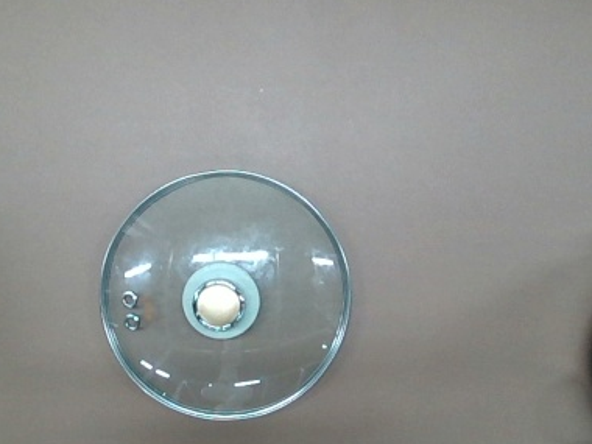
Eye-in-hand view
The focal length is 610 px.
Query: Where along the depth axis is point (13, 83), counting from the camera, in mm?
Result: 569 millimeters.
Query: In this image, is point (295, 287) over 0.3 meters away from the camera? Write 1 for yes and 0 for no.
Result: 1
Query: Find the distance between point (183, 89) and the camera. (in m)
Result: 0.58 meters.
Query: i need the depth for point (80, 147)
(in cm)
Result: 57 centimeters.
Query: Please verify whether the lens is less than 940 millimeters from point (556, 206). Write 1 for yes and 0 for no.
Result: 1
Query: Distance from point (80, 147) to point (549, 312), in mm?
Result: 478 millimeters.
